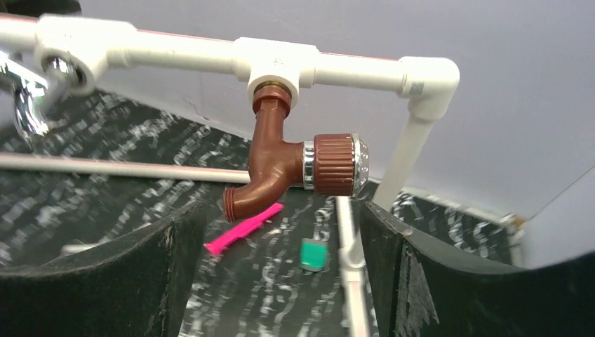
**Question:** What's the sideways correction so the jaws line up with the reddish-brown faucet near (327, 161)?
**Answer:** Right: 2.4 centimeters.

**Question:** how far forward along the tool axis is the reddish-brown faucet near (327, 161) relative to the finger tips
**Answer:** Approximately 2.9 centimeters.

